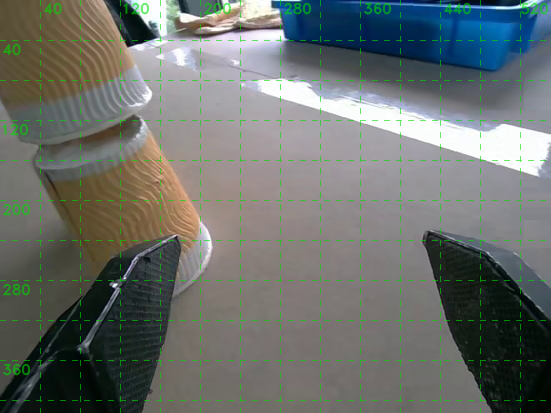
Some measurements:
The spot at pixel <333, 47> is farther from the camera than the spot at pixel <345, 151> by 0.215 meters.
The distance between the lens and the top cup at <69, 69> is 0.134 meters.
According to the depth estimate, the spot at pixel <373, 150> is 0.265 meters from the camera.
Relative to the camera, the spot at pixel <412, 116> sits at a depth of 0.296 meters.
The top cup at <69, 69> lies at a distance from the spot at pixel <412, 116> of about 0.264 meters.
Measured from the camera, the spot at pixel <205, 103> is 0.399 meters away.
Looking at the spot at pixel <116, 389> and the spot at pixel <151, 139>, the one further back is the spot at pixel <151, 139>.
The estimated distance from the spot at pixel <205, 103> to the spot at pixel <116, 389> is 0.373 meters.
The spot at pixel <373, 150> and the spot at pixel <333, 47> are 0.287 meters apart.
